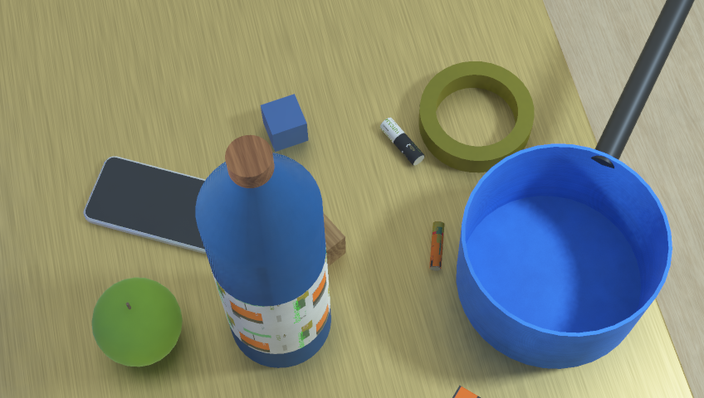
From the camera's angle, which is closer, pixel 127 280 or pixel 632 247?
pixel 127 280

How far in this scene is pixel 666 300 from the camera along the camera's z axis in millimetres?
1765

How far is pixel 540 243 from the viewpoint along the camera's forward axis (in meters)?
1.033

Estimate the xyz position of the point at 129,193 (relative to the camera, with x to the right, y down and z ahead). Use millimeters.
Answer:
(-202, -5, 1053)

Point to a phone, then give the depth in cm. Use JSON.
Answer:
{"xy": [146, 202], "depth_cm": 104.9}

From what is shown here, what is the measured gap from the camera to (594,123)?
1.897 meters

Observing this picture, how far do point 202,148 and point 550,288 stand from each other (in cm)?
34.5

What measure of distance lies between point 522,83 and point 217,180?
0.410 meters

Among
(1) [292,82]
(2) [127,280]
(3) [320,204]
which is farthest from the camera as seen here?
(1) [292,82]

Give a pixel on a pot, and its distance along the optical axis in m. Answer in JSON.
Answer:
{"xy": [569, 236], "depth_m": 1.035}

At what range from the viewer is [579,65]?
76.56 inches

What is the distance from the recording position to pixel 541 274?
102.0 centimetres

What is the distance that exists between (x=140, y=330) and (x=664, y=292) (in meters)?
1.057

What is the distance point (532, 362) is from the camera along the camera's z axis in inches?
38.61

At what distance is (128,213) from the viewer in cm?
104.4

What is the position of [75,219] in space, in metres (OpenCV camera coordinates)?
(-0.252, 0.018, 1.051)

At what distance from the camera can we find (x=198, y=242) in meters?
1.031

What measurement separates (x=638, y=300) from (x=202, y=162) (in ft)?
1.355

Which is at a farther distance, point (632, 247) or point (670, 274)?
point (670, 274)
